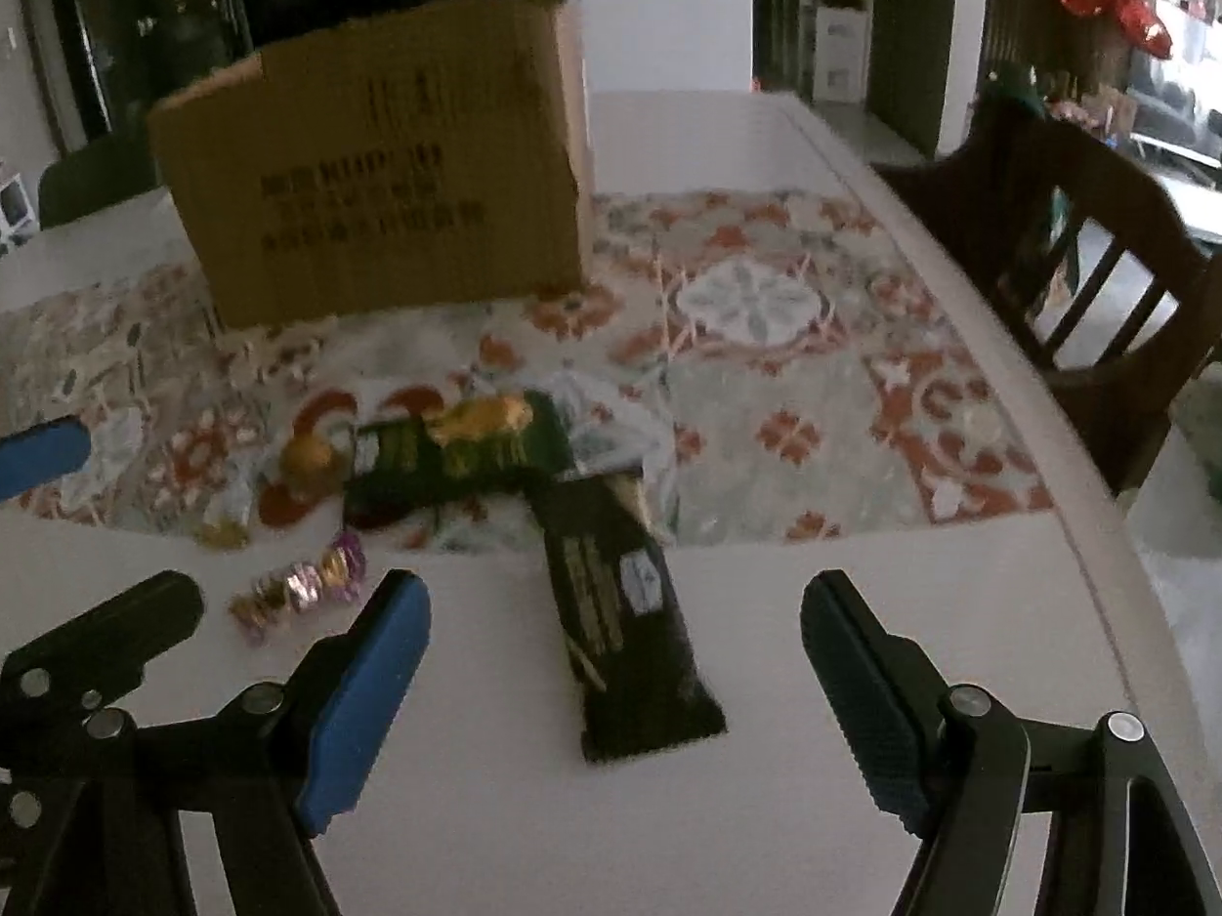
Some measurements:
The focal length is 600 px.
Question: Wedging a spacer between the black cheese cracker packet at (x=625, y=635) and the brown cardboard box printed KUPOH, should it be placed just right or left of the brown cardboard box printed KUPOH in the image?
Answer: Right

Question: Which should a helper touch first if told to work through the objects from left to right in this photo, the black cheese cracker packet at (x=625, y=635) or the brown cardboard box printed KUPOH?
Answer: The brown cardboard box printed KUPOH

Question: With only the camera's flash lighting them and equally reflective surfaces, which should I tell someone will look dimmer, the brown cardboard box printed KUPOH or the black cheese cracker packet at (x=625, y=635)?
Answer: The brown cardboard box printed KUPOH

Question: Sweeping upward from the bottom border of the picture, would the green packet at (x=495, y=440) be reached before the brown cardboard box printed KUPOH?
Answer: Yes

